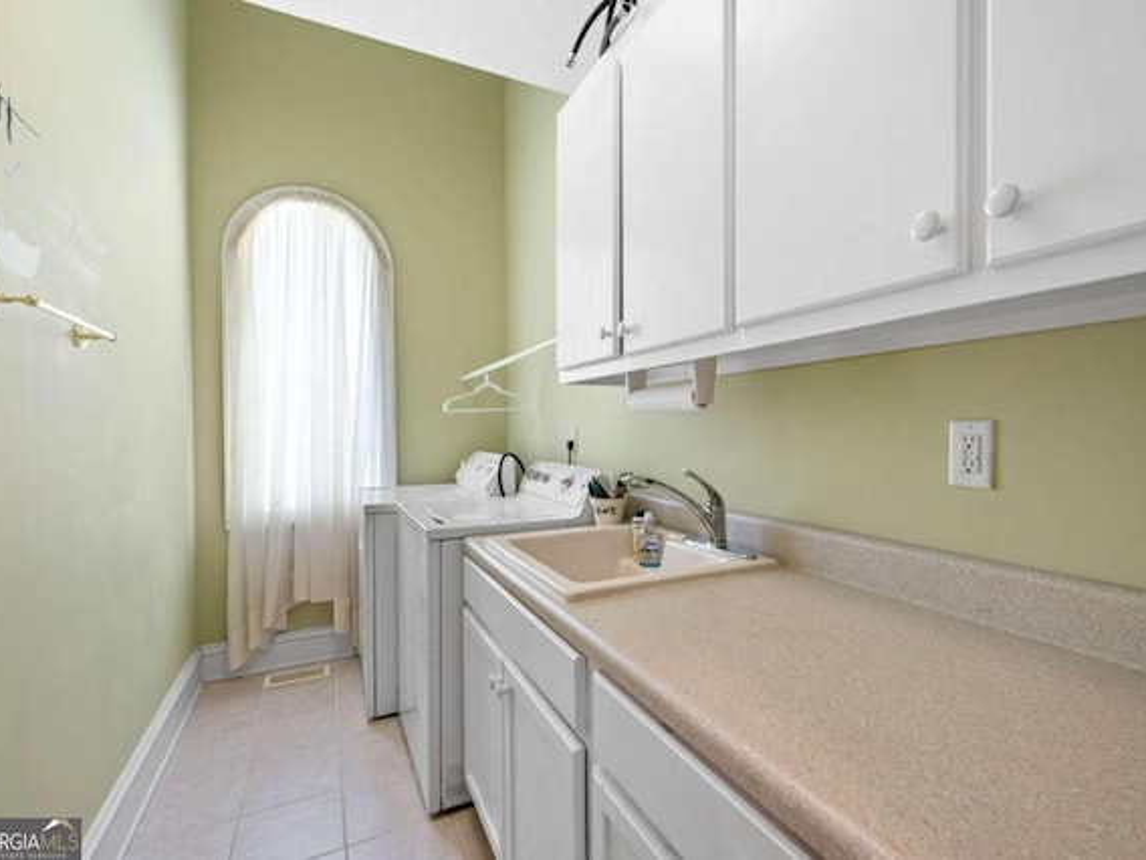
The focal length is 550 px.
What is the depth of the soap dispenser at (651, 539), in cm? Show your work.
Edge pixels: (649, 510), (648, 568)
True size ≈ 16.5 cm
Apparent size = sqrt((649 - 648)^2 + (568 - 510)^2) = 58 px
Depth = focal length * true size / apparent size = 550 * 16.5 / 58 = 156.5 cm
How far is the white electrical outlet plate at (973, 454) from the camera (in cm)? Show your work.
Edge pixels: (970, 419), (970, 488)
True size ≈ 12.0 cm
Apparent size = 488 - 419 = 69 px
Depth = focal length * true size / apparent size = 550 * 12.0 / 69 = 95.7 cm
